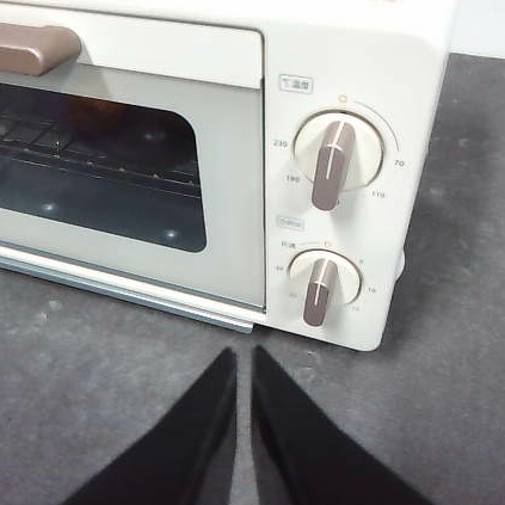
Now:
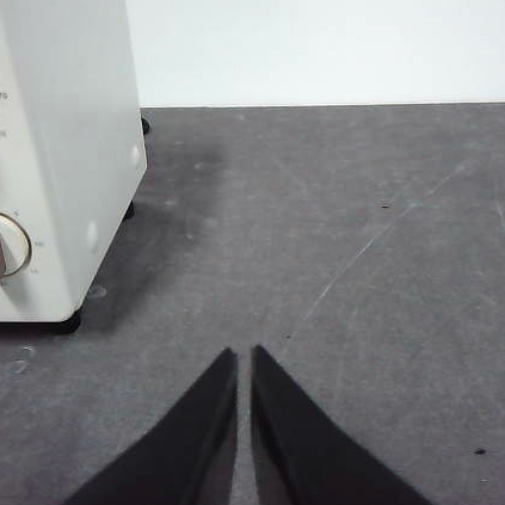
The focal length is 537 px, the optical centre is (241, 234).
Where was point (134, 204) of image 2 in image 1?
hidden
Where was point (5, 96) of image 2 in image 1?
[401, 163]
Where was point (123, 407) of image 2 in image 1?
[419, 455]
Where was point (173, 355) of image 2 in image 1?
[464, 403]
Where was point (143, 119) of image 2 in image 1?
hidden
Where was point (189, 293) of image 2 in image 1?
[472, 324]
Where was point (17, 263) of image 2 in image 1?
[343, 300]
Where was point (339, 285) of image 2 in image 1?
out of view
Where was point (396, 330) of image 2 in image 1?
out of view
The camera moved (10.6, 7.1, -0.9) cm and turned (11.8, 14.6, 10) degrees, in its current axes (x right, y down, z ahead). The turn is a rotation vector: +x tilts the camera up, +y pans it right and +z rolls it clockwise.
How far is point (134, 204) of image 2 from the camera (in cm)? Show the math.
Match in image 1: hidden, so can't triangulate
Depth by eye ~ 47.5 cm
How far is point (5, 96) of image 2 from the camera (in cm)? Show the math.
Match in image 1: (401, 163)
Lens distortion: small
Without the rotation = (401, 163) rotated by (-11.8, -14.6, -10) degrees = (255, 261)
Disparity in x = 255 - 5 = 250 px
Pixels from centre = 255 - 241 = 14 px
Depth = (focal length * move right - pixels from centre * move ahead) / disparity = (537 * 10.6 - 14 * (-0.9)) / 250 = (5692.2 - (-12.6)) / 250 = 5704.8 / 250 = 22.8 cm
